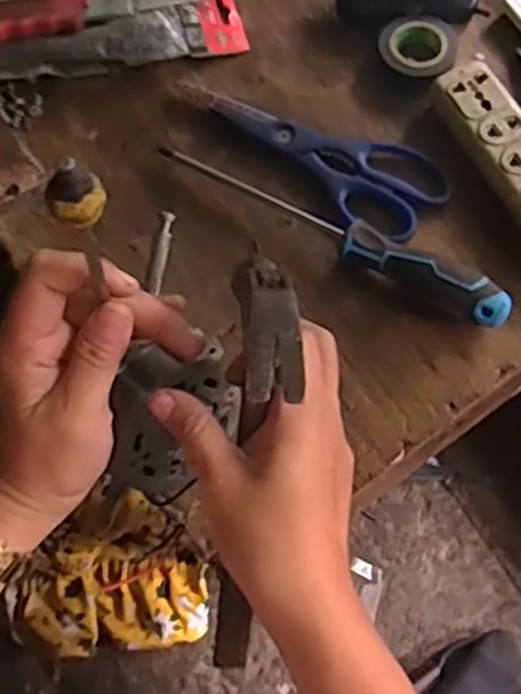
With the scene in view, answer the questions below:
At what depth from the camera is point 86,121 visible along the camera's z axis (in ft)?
1.90

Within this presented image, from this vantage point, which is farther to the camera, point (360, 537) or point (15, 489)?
point (360, 537)

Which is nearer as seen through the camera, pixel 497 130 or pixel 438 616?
pixel 497 130

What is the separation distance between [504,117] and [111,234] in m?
0.28

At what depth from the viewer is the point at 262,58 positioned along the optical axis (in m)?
0.59

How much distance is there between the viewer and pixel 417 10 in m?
0.58

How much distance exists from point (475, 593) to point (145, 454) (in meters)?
0.47

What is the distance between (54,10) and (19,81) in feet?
0.19

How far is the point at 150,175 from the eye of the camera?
1.812ft

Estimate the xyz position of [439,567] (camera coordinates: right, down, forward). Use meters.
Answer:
(0.174, 0.212, 0.768)

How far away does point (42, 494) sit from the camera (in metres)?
0.37

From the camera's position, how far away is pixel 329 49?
58.9 centimetres

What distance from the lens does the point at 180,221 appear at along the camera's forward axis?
0.54m

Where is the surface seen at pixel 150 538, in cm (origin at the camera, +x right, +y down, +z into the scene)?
(-10.3, 17.9, 76.3)

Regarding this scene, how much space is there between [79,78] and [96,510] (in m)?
0.38

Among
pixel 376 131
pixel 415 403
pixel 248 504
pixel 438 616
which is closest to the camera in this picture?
pixel 248 504

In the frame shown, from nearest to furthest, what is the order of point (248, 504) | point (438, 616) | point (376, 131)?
point (248, 504) < point (376, 131) < point (438, 616)

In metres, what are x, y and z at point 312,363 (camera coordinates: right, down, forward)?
(0.025, 0.008, 0.379)

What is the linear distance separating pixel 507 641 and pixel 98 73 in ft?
1.95

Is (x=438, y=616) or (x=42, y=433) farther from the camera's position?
(x=438, y=616)

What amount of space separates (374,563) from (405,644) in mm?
76

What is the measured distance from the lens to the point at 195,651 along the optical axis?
755 mm

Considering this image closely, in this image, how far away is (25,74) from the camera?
1.887ft
